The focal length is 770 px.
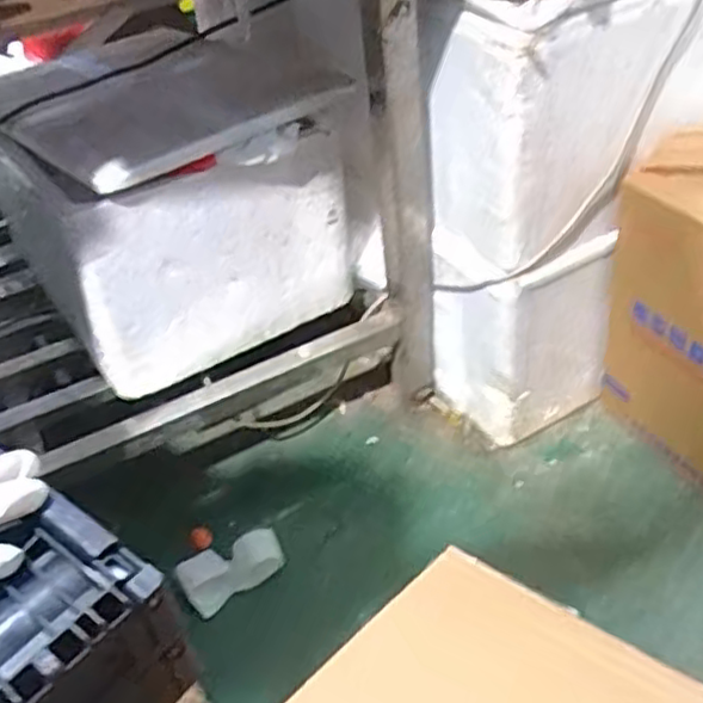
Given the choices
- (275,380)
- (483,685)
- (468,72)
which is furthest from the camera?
(275,380)

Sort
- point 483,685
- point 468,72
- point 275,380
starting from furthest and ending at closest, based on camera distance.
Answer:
point 275,380 > point 468,72 > point 483,685

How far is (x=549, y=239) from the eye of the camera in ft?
3.262

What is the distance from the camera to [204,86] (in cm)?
111.9

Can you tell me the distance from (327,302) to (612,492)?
0.505m

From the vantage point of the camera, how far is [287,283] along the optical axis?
44.91 inches

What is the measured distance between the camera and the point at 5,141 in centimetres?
107.1

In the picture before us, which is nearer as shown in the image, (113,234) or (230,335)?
(113,234)

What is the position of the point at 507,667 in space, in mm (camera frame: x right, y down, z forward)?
(115, 233, 583)

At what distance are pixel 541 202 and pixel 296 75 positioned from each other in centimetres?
42.4

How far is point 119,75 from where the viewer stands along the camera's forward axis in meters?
1.174

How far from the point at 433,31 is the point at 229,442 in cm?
69.7

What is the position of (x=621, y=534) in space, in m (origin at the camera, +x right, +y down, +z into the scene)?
(0.373, 0.252, 1.087)

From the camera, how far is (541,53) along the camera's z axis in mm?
880

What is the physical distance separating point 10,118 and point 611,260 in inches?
34.99

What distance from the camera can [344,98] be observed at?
3.571ft

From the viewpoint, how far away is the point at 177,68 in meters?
1.169

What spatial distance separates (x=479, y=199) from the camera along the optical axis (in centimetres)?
102.3

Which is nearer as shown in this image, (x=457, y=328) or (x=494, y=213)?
(x=494, y=213)

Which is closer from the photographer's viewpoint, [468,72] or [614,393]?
[468,72]

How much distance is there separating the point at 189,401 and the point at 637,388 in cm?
66.0

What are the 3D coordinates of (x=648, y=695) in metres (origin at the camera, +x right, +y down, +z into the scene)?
(0.204, 0.235, 0.544)

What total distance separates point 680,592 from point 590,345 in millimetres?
360
